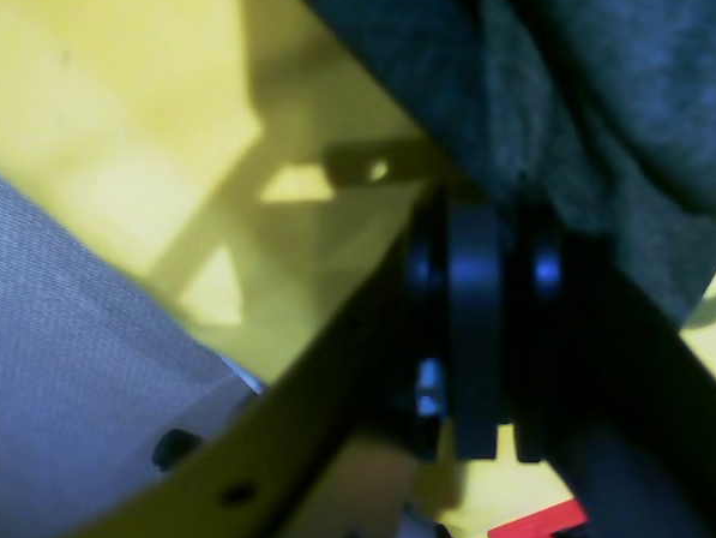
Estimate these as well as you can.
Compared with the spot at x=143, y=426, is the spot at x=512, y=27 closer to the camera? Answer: yes
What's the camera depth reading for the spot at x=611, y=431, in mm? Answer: 72 millimetres
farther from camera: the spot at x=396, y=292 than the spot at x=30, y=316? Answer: no
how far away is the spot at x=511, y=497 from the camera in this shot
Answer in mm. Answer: 217 millimetres
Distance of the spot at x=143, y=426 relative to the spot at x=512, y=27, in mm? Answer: 139 millimetres
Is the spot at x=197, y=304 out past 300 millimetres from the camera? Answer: no
